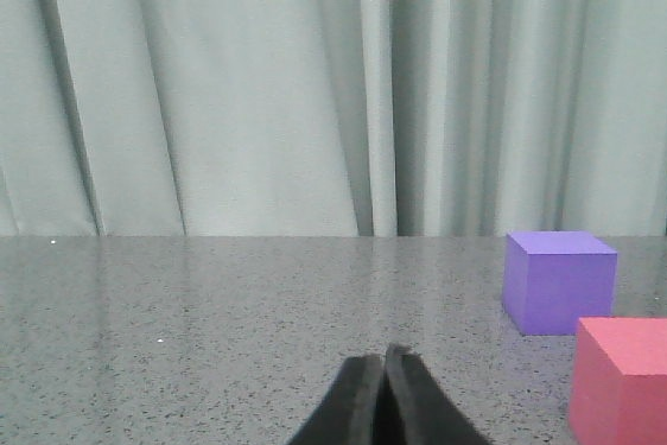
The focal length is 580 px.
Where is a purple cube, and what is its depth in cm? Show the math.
Position in the image: (558, 272)
Endpoints: (503, 283), (614, 283)
Apparent size = 614 − 503 = 111 px
True size ≈ 8.1 cm
Distance = focal length × true size / apparent size = 580 × 8.1 / 111 = 42.3 cm
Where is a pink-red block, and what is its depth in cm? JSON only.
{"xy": [666, 398], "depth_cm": 23.7}
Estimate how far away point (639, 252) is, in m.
0.609
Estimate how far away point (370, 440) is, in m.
0.087
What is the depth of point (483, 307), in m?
0.460
